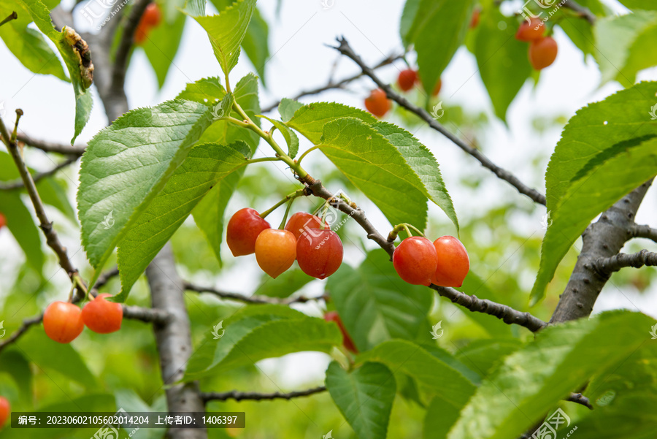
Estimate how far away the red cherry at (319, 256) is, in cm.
71.5
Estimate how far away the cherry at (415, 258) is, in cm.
70.2
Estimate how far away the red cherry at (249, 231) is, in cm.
73.7
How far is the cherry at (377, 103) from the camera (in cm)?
127.3
